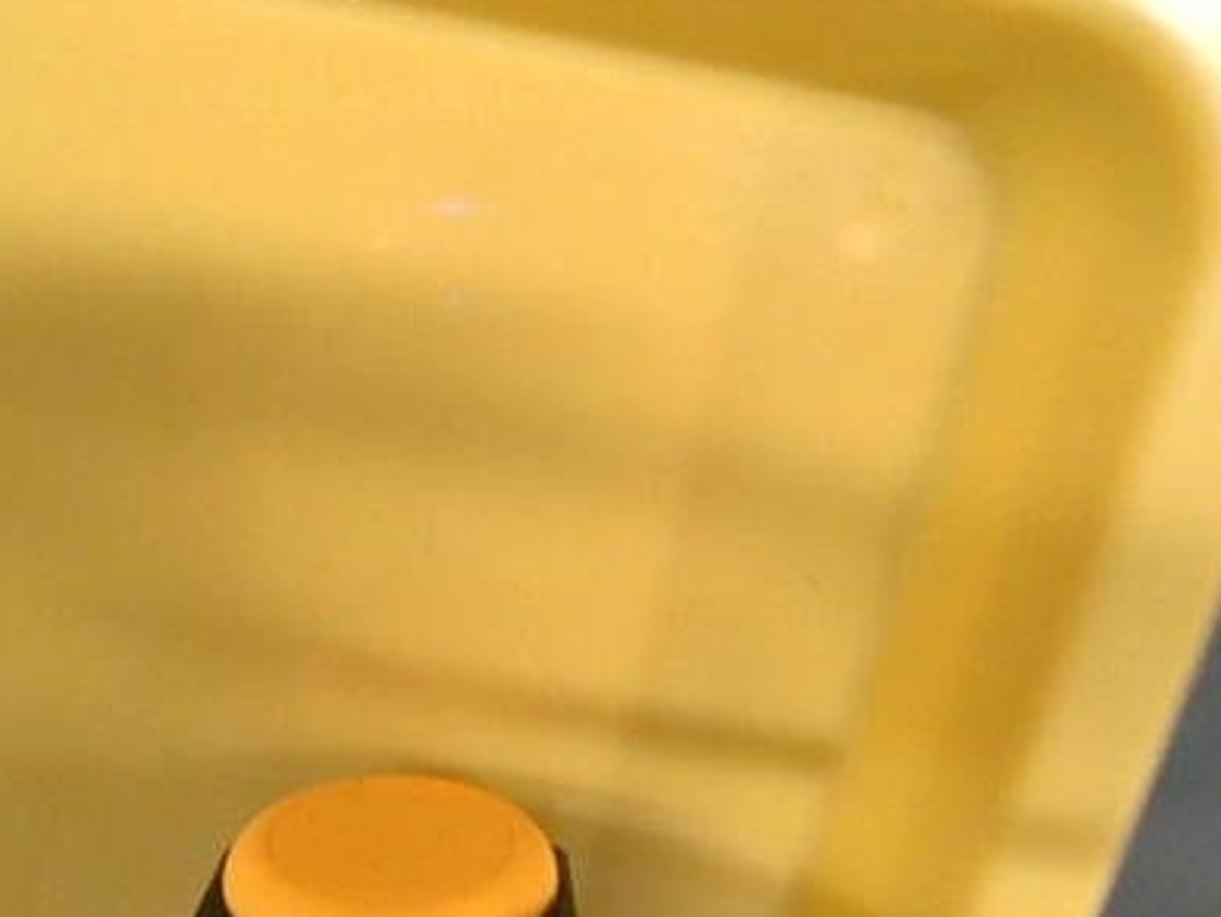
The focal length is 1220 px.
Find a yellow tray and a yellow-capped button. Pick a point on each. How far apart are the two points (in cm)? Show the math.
Yellow tray: at (158, 292), depth ≈ 15.4 cm
Yellow-capped button: at (380, 877), depth ≈ 13.3 cm
Difference across the image ≈ 7.4 cm
Depth difference = 15.4 − 13.3 = 2.1 cm
Total distance = √(difference across the image² + depth difference²) = √(7.4² + 2.1²) = 7.7 cm
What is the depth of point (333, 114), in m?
0.15
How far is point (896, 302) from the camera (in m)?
0.15
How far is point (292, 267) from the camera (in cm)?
15.2
